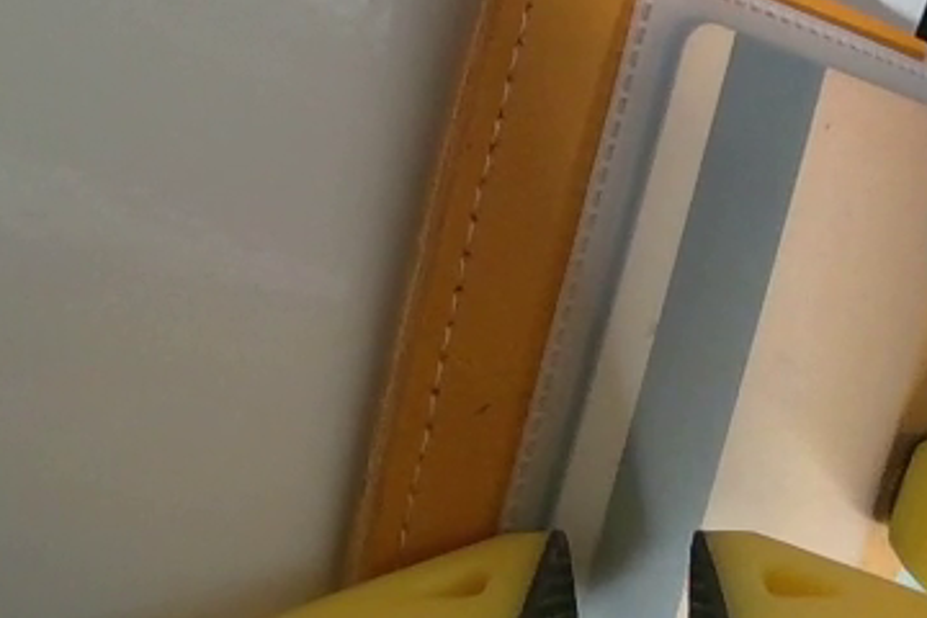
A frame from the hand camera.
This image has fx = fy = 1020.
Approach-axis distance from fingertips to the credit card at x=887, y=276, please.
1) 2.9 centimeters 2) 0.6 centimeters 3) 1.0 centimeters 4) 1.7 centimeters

1

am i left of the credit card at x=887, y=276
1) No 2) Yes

2

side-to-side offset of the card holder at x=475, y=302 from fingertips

Left: 1.2 centimeters.

